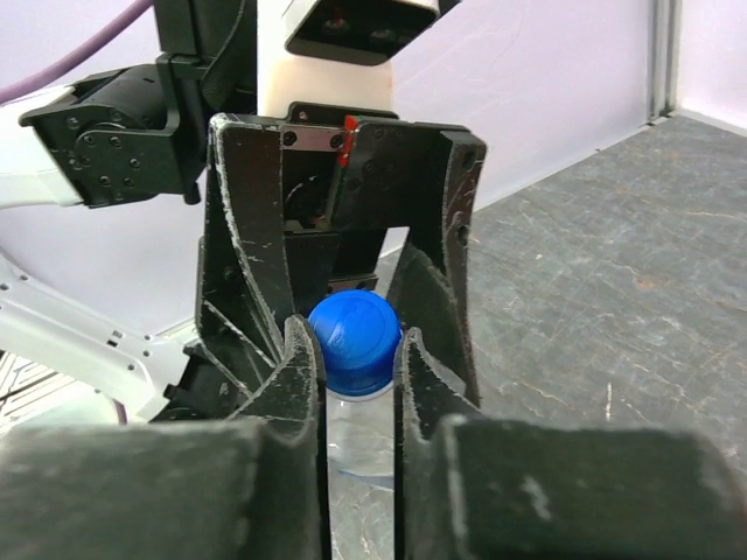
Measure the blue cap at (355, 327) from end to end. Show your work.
Physical size ≈ 3.3 cm
Edges: (345, 290), (374, 392)
Size in pixels = √((374 − 345)² + (392 − 290)²) = 106 px
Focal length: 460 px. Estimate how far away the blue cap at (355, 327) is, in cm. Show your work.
Depth = focal length × physical size / size in pixels = 460 × 3.3 / 106 = 14.3 cm
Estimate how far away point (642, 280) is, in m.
0.50
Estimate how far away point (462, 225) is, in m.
0.20
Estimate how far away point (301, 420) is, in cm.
7.7
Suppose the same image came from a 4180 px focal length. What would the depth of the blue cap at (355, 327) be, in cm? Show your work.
Depth = focal length × physical size / size in pixels = 4180 × 3.3 / 106 = 130.1 cm
